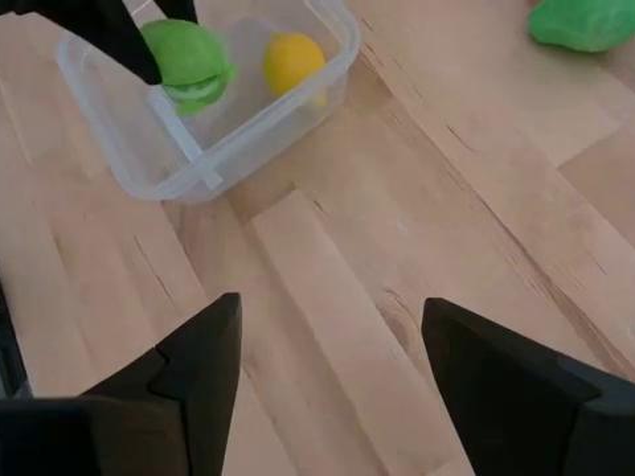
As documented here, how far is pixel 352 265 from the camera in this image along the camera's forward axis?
280 millimetres

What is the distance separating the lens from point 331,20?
26.0 centimetres

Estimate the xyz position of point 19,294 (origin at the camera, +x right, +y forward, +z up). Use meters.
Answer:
(-0.237, 0.324, -0.045)

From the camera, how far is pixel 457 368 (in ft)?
0.307

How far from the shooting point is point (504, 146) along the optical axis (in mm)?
285

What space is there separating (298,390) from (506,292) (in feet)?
0.449

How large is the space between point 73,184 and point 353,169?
0.232m

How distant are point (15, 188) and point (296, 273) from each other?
0.876ft

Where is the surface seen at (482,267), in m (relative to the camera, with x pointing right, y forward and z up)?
(0.098, 0.265, -0.018)

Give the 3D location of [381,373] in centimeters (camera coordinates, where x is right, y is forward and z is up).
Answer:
(3.8, 25.8, -8.1)

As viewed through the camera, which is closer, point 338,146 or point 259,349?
point 259,349

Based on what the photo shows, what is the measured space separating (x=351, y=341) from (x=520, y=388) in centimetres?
19.7

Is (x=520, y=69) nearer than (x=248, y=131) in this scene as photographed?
No

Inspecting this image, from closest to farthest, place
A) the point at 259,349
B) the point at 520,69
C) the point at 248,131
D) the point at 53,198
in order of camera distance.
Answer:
the point at 248,131, the point at 259,349, the point at 520,69, the point at 53,198

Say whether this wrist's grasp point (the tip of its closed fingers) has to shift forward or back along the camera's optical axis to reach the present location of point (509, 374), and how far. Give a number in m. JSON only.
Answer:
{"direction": "back", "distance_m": 0.033}

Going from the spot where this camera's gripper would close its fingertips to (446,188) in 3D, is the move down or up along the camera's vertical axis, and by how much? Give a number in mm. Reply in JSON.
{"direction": "up", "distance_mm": 51}

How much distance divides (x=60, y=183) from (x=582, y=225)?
15.07 inches

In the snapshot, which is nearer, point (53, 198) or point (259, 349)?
point (259, 349)

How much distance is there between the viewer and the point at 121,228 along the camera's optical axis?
32.3cm

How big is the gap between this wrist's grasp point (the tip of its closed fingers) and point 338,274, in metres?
0.171

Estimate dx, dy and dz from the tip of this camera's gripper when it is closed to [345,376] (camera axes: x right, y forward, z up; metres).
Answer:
(0.014, 0.152, -0.064)

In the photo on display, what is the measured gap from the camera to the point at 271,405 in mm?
264

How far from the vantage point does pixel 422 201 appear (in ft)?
0.931

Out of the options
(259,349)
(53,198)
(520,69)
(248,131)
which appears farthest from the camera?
(53,198)

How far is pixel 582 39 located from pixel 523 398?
0.907 feet

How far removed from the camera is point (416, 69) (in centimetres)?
31.3

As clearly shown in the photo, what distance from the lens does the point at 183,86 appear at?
268 millimetres
